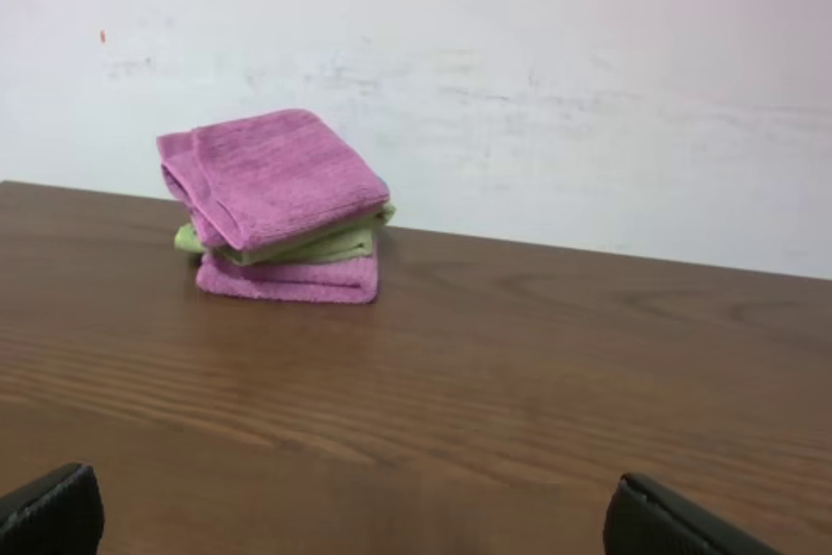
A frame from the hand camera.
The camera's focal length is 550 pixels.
Ignoring sideways offset, the green cloth at <340, 241> is ahead of the fingertips along the gripper's pointing direction by 39 centimeters.
The green cloth at <340, 241> lies to the gripper's left.
